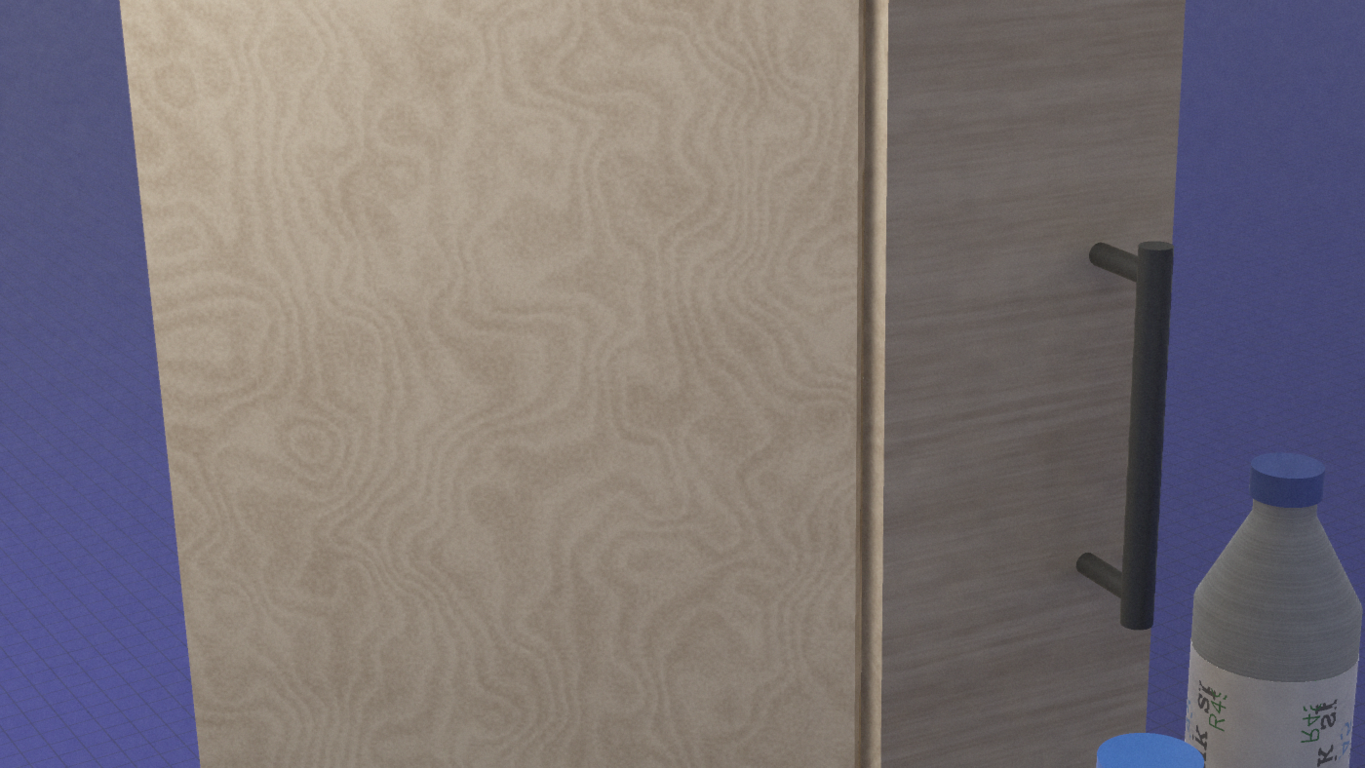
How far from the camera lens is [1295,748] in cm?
89.9

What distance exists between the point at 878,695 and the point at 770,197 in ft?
0.57

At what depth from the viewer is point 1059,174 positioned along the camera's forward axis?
0.69 meters

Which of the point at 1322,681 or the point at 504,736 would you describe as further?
the point at 1322,681

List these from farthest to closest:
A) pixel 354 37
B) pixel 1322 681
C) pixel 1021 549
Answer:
pixel 1322 681, pixel 1021 549, pixel 354 37

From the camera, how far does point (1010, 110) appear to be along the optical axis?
0.67m

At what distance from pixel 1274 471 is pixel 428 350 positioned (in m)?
0.38

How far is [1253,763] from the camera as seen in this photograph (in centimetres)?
90.5

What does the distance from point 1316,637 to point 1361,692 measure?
285mm

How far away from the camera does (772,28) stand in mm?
652

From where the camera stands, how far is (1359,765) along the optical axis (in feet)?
3.51

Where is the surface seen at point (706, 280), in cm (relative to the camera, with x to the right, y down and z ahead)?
(0.8, -3.3, 68.2)

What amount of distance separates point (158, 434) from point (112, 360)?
194mm

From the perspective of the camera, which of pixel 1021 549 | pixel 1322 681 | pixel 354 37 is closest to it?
pixel 354 37

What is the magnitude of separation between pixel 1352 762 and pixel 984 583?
1.442ft

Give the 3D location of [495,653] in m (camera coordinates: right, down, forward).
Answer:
(-0.064, 0.093, 0.737)

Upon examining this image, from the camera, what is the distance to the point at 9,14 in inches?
136.25

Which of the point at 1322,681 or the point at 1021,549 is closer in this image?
the point at 1021,549

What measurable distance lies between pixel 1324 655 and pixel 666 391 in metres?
0.35

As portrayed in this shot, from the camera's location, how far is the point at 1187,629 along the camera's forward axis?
122.1 centimetres

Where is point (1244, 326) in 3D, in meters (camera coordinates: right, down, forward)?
(0.460, -0.047, 1.756)

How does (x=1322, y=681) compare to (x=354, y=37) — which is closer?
(x=354, y=37)

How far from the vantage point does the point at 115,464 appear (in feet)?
4.95
